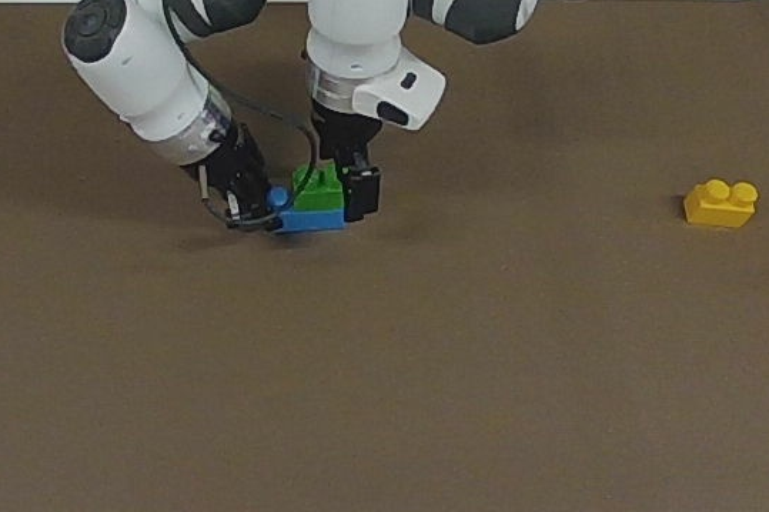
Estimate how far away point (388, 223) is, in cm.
103.5
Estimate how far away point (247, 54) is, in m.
1.183
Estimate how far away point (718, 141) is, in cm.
110.8
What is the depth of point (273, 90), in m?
1.150
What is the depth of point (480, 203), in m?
1.053
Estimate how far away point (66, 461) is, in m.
0.865
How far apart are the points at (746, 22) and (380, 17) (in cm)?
77.7
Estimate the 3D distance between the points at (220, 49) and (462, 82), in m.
0.328
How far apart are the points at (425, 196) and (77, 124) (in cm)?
44.3
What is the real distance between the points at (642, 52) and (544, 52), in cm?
13.9
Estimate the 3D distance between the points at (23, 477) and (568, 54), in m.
0.859
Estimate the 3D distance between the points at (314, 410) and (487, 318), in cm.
22.1
